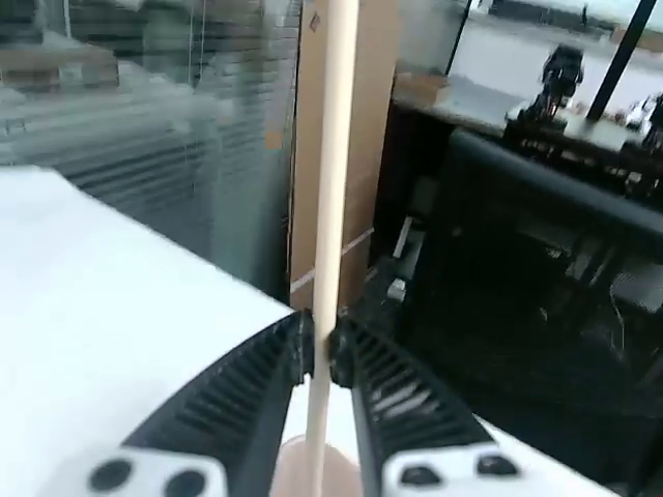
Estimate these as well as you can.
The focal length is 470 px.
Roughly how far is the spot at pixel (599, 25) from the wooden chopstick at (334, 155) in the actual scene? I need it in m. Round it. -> 2.25 m
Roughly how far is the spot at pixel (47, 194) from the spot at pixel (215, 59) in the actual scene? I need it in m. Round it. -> 0.47 m
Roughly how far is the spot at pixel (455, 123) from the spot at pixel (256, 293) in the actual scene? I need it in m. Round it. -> 1.22 m
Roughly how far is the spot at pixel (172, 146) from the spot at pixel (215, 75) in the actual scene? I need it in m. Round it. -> 0.17 m
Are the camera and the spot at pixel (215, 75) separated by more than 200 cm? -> No
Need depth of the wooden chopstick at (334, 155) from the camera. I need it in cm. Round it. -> 12 cm
